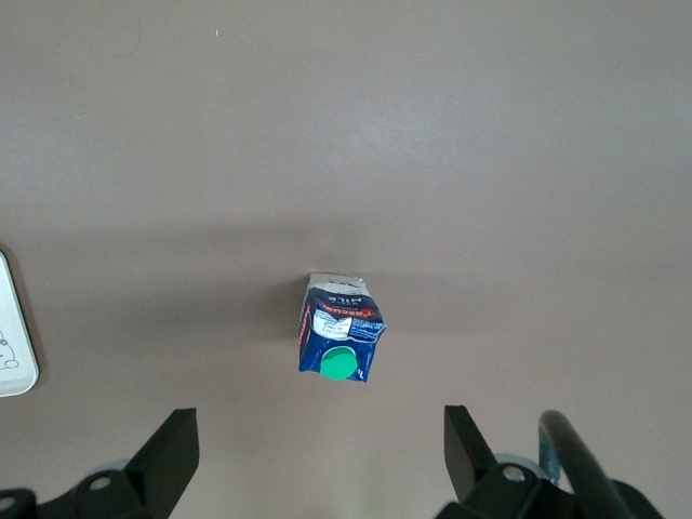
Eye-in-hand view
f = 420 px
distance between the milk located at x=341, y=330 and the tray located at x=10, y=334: 0.493 m
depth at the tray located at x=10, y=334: 0.566 m
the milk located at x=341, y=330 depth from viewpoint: 0.381 m
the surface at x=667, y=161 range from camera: 0.560 m
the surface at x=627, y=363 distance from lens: 0.624 m
